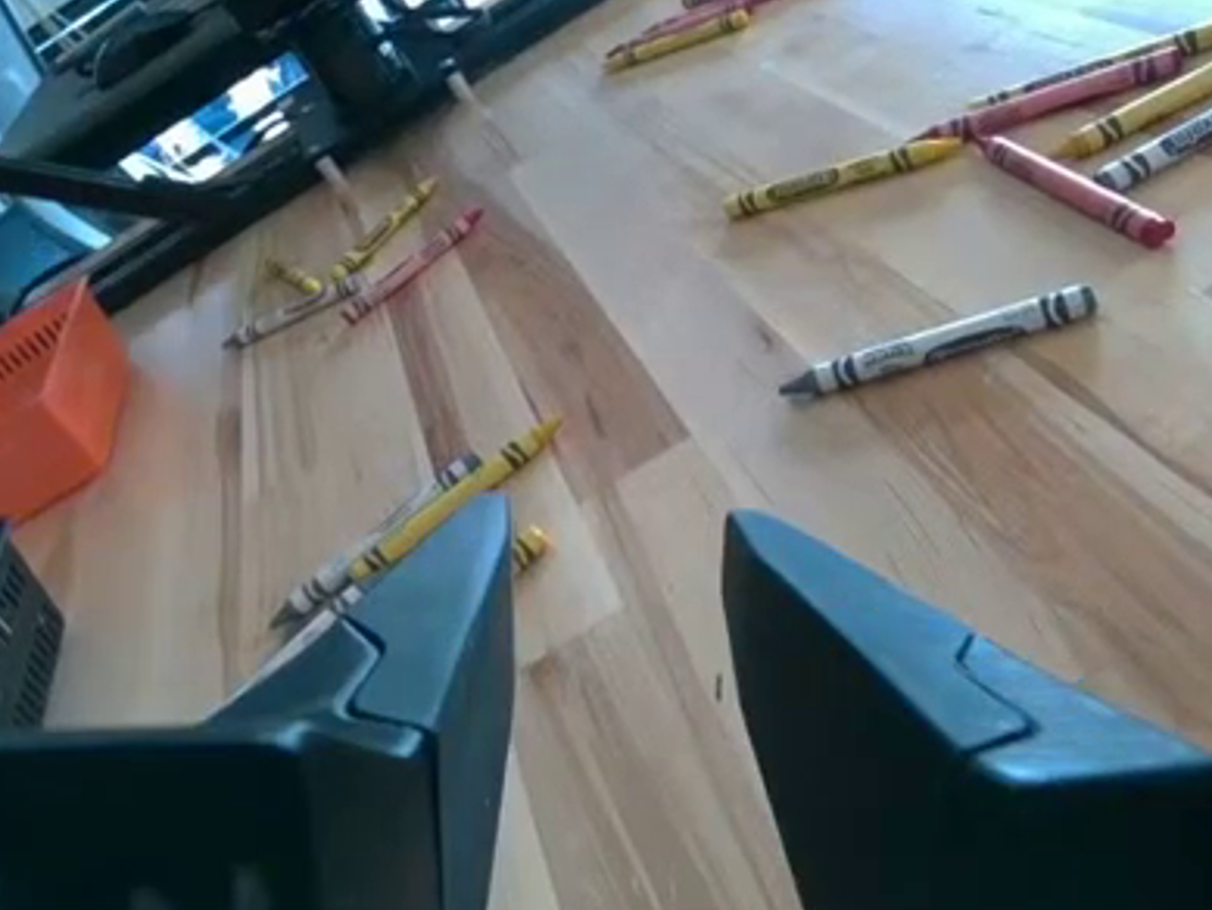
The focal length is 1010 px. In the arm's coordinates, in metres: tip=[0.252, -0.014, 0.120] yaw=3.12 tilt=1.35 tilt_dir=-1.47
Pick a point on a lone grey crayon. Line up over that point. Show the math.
Lone grey crayon: at (942, 347)
Spot straight below the gripper: below the image
Offset right in the image ≈ 0.052 m
Offset up in the image ≈ 0.170 m
Image right, in the arm's axes = (cos(yaw), sin(yaw)) = (cos(3.12), sin(3.12)) = (-1.000, 0.022)
Image up, in the arm's axes = (-sin(yaw), cos(yaw)) = (-0.022, -1.000)
Move = offset right × image right + offset up × image up = 0.052 × (-1.000, 0.022) + 0.170 × (-0.022, -1.000) = (-0.056, -0.169) m
Target = tip + move = (0.252, -0.014) + (-0.056, -0.169) = (0.196, -0.183) m
Distance to move = √((-0.056)² + (-0.169)²) = 0.178 m
Lined up to begin with (within 0.02 m)? 0.178 ≥ 0.02, so no
